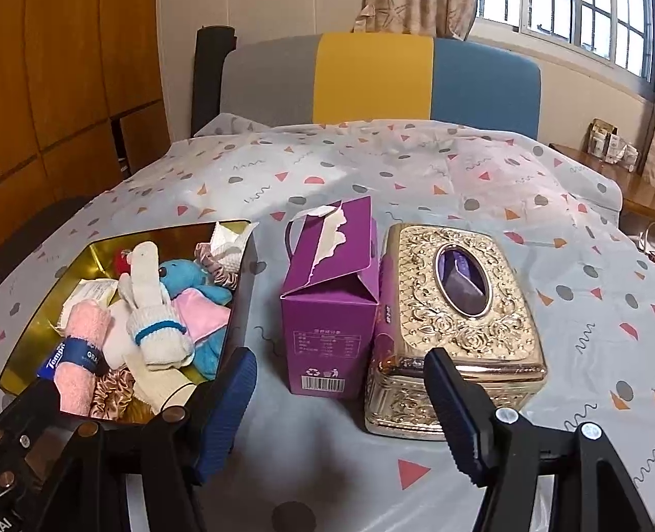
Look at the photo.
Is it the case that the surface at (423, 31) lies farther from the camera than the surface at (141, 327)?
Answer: yes
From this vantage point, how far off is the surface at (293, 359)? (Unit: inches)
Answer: 8.7
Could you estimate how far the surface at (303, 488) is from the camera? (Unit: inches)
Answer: 7.4
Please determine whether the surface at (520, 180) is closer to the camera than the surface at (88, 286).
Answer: no
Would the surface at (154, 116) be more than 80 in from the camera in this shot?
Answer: no
